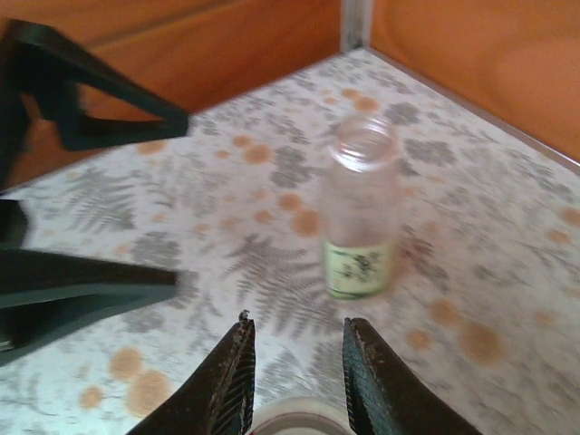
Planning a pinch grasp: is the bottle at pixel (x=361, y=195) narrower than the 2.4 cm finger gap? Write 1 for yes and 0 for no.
0

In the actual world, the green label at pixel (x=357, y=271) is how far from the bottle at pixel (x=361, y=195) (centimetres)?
approx 7.7 cm

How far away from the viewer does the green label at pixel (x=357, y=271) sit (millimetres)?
It's about 284 mm away.

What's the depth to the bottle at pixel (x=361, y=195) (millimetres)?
Maybe 232 mm.

